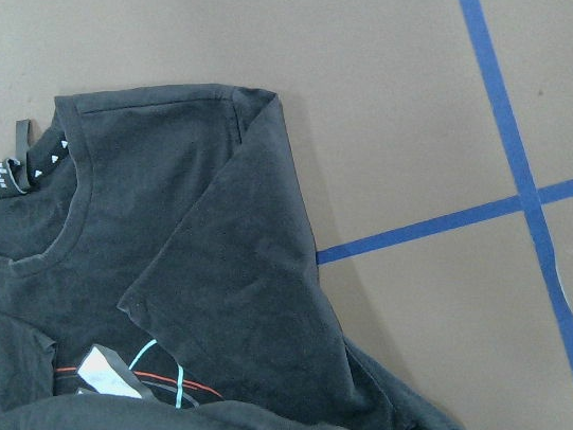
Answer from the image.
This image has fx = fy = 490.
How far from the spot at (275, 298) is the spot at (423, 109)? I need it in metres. approx 0.161 metres
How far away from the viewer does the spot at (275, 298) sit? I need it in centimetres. I'd estimate 35.0 centimetres.
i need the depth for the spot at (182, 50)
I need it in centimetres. It's roughly 33.6 centimetres from the lens.
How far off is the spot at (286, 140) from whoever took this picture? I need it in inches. About 12.6 inches from the camera.
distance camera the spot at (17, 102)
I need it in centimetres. About 38.8 centimetres from the camera.
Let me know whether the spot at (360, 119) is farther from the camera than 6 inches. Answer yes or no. Yes.
